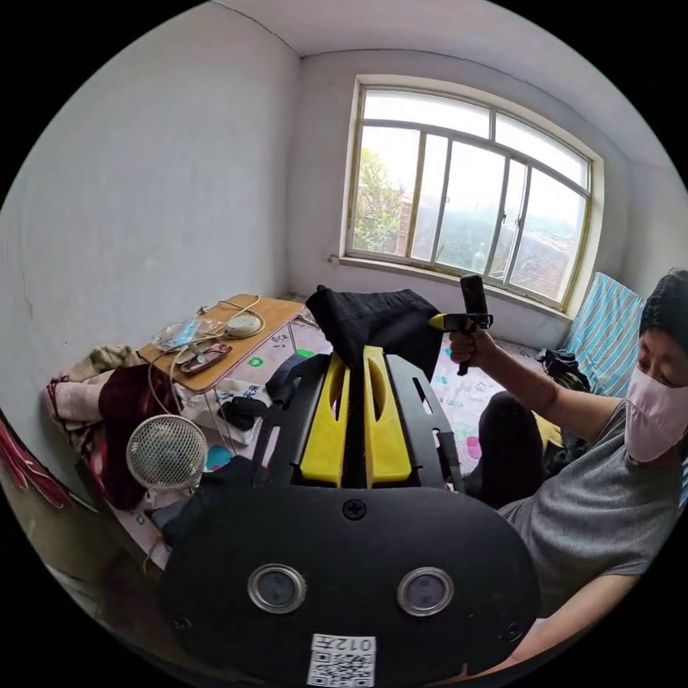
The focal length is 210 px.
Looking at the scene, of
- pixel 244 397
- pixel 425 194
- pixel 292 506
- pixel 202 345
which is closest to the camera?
pixel 292 506

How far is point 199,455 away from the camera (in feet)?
1.66

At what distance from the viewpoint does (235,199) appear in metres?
1.17

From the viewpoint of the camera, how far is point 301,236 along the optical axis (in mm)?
1919

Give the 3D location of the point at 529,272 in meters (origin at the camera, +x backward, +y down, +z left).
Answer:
(-1.569, -0.748, -1.886)

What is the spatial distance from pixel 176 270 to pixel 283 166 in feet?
4.51

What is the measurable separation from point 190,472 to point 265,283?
5.624ft

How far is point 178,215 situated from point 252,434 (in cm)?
122.7

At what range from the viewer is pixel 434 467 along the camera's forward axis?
0.196 ft

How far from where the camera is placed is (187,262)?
1.00 m

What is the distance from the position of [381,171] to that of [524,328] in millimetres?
2092

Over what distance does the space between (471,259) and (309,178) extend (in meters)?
1.72

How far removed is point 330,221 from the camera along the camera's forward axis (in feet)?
5.83

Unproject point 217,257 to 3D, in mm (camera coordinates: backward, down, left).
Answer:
(-1227, -593, 859)

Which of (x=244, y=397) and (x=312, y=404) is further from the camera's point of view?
(x=244, y=397)

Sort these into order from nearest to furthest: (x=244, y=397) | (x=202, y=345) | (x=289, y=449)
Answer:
(x=289, y=449), (x=202, y=345), (x=244, y=397)

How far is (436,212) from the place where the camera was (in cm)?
161.8

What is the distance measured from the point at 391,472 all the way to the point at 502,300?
2.25 meters

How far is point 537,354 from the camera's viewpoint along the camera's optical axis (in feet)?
5.55

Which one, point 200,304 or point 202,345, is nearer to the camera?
point 202,345

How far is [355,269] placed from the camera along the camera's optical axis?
195.3 centimetres

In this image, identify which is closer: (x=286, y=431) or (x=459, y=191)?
(x=286, y=431)

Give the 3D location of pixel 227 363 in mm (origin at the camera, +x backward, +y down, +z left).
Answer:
(-584, 57, 354)
